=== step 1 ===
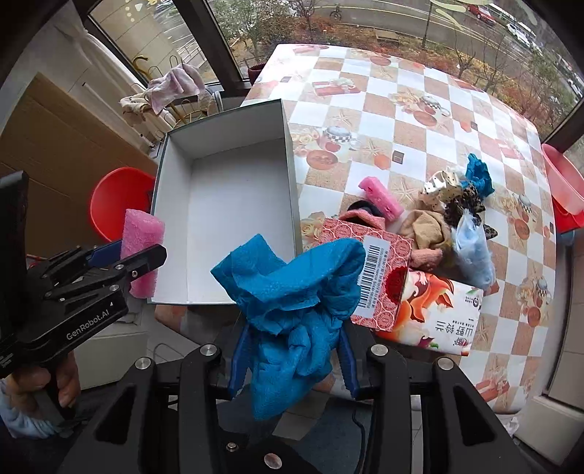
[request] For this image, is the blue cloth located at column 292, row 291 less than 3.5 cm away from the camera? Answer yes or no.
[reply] No
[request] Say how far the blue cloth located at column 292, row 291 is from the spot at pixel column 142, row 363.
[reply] The distance is about 6.6 cm.
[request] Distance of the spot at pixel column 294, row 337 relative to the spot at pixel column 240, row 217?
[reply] Somewhere around 29.5 cm.
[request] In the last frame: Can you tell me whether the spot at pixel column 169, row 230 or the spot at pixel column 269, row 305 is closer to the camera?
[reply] The spot at pixel column 269, row 305, it seems.
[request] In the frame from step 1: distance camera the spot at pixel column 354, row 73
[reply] Looks like 38.3 cm.
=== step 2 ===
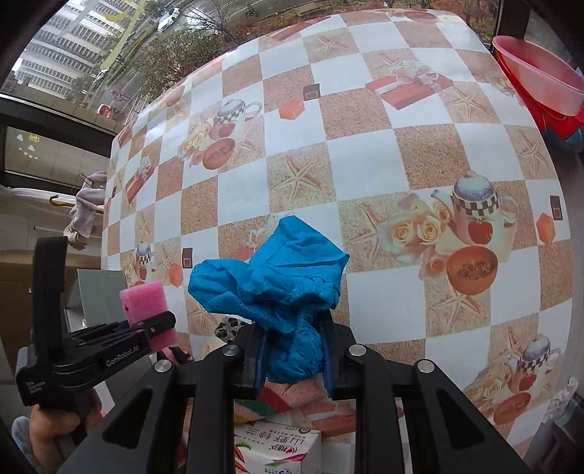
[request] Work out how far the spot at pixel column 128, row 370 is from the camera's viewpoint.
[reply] Close to 23.6 cm.
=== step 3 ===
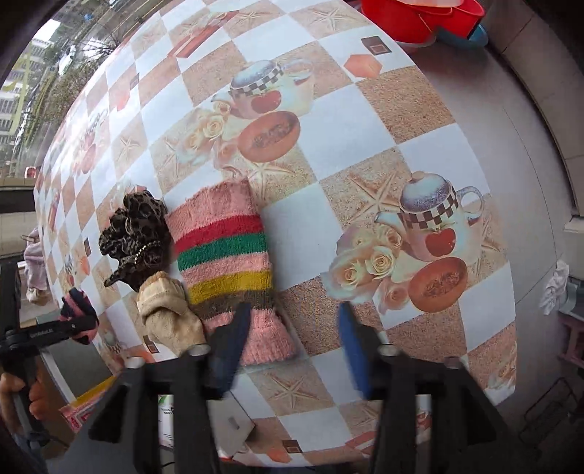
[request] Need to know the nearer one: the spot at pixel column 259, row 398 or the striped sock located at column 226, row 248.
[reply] The striped sock located at column 226, row 248 sits closer.
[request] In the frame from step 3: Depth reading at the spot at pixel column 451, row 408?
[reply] The spot at pixel column 451, row 408 sits about 4.3 cm away.
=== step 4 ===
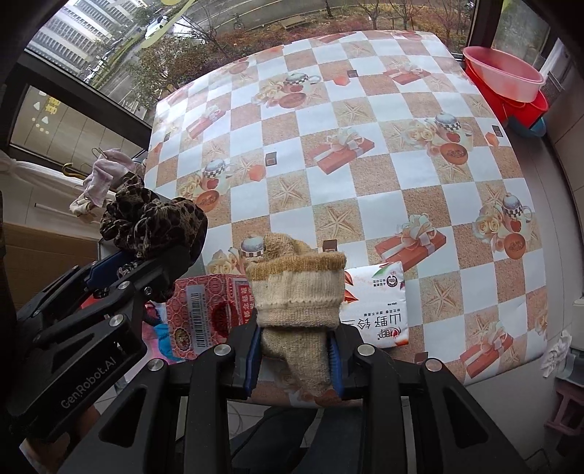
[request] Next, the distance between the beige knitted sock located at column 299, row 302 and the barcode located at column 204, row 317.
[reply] It's about 12.3 cm.
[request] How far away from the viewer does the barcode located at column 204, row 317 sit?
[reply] 17.4 cm.
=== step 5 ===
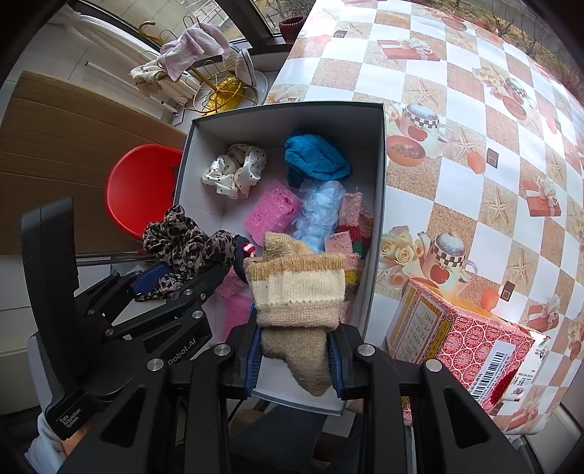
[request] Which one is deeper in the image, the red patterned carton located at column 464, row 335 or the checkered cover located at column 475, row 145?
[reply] The more distant is the checkered cover.
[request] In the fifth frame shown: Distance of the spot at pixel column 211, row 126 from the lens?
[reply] Its depth is about 22.3 cm.
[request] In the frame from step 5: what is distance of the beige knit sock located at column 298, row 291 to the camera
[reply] Approximately 8.8 cm.
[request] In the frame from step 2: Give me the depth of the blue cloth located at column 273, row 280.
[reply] Estimated at 9.1 cm.
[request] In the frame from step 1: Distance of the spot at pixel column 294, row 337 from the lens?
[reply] 8.8 cm or so.
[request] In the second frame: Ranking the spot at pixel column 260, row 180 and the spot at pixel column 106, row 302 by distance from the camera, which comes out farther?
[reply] The spot at pixel column 106, row 302 is further.
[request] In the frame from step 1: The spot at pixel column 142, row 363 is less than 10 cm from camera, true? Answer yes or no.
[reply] Yes
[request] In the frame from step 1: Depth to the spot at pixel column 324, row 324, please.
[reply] The spot at pixel column 324, row 324 sits about 9.2 cm away.
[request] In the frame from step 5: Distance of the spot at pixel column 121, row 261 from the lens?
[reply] It's about 71.8 cm away.
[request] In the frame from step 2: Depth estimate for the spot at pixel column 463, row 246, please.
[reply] 15.0 cm, roughly.
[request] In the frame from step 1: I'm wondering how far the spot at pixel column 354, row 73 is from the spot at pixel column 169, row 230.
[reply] 50.2 cm
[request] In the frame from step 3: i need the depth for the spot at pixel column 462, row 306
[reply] Somewhere near 14.2 cm.
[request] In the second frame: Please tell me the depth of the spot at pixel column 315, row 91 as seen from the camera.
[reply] The spot at pixel column 315, row 91 sits about 20.8 cm away.
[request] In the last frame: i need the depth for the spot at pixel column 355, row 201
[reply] Approximately 19.0 cm.
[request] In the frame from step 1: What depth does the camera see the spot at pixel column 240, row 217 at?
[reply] It's roughly 35.5 cm from the lens.
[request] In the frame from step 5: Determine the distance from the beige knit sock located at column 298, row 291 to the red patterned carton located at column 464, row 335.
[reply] About 9.9 cm.
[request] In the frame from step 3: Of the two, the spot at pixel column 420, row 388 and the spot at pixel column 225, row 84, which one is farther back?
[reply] the spot at pixel column 225, row 84
